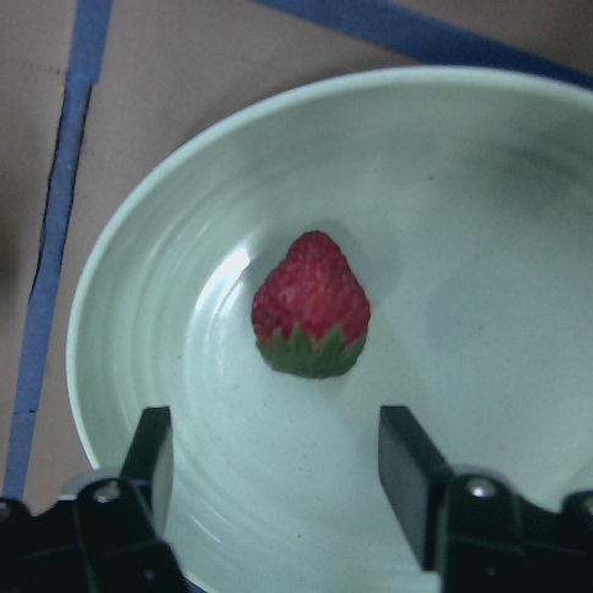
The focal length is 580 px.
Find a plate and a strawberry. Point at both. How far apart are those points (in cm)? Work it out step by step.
Plate: pixel (462, 185), depth ≈ 14.3 cm
Strawberry: pixel (311, 308), depth ≈ 16.1 cm
Offset in the image plane ≈ 4.7 cm
Depth offset = 16.1 − 14.3 = 1.8 cm
Total distance = √(offset in the image plane² + depth offset²) = √(4.7² + 1.8²) = 5.0 cm
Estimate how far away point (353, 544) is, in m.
0.211
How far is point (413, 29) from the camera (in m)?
0.140
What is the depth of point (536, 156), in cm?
13.3
